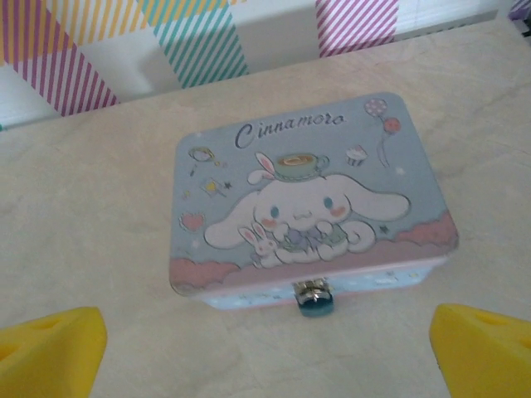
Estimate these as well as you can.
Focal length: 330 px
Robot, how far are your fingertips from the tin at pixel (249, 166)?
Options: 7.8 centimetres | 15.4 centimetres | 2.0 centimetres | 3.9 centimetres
15.4 centimetres
